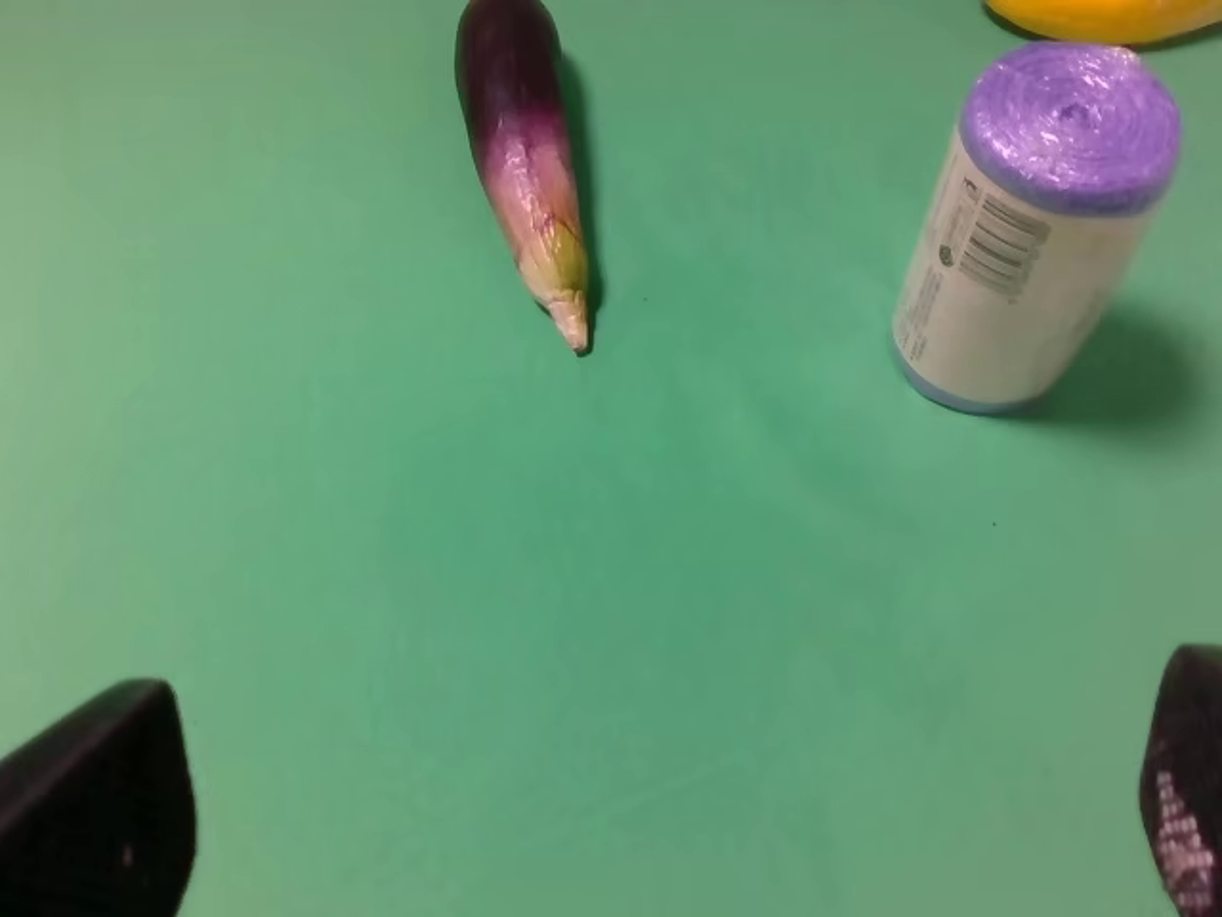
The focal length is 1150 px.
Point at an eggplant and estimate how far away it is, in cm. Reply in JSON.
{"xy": [506, 48], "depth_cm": 45.2}
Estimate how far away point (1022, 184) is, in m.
0.33
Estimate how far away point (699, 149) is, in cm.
48.4
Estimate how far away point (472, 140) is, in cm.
45.7
